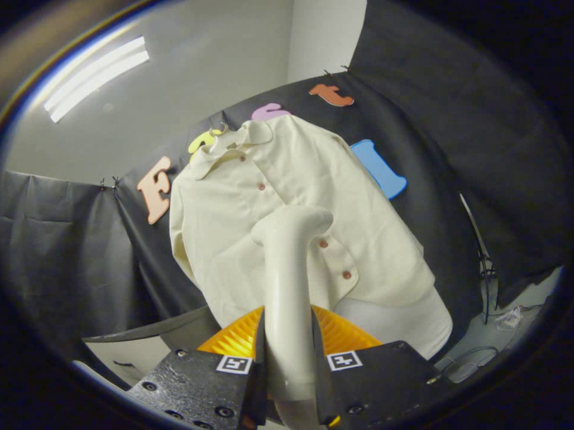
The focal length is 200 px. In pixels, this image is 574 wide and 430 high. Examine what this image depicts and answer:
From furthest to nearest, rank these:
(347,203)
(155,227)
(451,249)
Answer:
(155,227), (451,249), (347,203)

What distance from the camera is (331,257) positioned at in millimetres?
318

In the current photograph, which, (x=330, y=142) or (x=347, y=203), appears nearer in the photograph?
(x=347, y=203)

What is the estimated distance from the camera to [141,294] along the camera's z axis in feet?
1.966

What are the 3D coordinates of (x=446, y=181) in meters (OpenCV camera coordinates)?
(0.714, -0.185, 0.650)

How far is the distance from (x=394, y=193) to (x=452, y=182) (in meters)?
0.344

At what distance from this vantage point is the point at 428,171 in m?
0.674

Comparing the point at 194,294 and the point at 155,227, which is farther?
the point at 155,227

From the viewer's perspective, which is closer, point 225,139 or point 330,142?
point 330,142

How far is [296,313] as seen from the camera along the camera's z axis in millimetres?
104

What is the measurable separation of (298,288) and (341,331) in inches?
1.74

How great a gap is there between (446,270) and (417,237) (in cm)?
21.4

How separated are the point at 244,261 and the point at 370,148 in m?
0.747

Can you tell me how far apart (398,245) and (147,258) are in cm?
96.7

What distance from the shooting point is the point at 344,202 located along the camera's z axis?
1.177 feet

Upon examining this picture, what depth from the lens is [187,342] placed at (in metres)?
0.214

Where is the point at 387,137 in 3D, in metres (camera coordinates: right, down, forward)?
(0.464, -0.419, 0.759)

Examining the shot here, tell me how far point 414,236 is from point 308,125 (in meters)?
0.391

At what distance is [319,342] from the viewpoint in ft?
0.254

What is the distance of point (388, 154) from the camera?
2.416 feet

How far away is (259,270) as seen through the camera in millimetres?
329

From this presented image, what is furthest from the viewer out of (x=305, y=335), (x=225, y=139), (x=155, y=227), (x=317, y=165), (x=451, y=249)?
(x=155, y=227)

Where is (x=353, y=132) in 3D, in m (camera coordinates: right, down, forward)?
(0.302, -0.442, 0.795)
